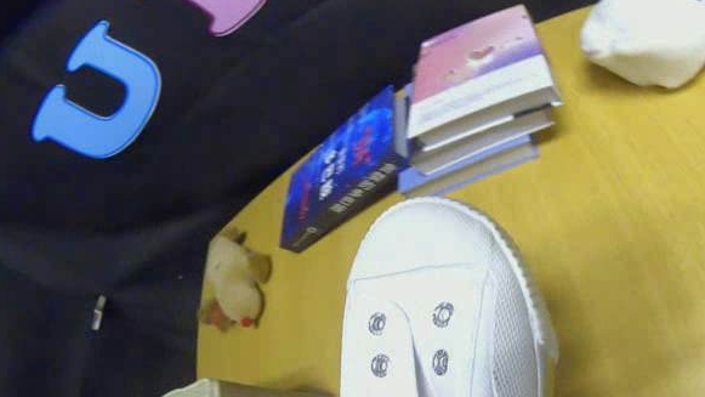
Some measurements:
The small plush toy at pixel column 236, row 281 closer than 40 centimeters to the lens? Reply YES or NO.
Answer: NO
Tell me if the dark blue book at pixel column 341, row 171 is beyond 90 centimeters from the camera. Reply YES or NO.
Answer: NO
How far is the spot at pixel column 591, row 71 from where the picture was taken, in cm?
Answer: 41.1 centimeters.
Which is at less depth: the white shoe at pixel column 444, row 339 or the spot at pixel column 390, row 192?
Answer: The white shoe at pixel column 444, row 339, I think.
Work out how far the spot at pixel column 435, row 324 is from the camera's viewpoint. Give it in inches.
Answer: About 5.1 inches from the camera.
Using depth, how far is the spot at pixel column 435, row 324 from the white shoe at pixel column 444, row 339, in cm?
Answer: Around 0.7 centimeters, point to point.
